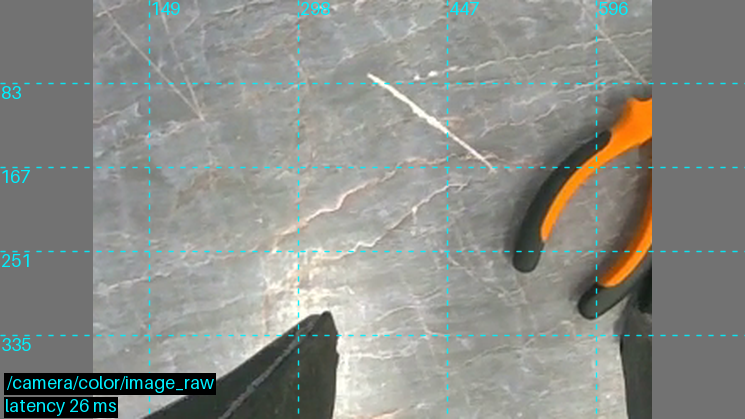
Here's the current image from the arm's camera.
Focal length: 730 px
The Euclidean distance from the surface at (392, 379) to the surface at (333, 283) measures 0.050 meters.
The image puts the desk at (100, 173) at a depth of 0.338 meters.
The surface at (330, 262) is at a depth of 0.327 meters.
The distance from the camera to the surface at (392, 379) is 0.323 meters.
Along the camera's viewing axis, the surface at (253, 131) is 0.332 meters out.
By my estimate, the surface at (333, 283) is 0.327 meters from the camera.
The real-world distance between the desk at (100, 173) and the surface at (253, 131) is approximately 0.067 meters.
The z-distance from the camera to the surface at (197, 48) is 0.335 meters.
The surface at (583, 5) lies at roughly 0.319 meters from the camera.
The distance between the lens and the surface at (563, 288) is 0.317 meters.
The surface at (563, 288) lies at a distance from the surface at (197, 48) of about 0.191 meters.
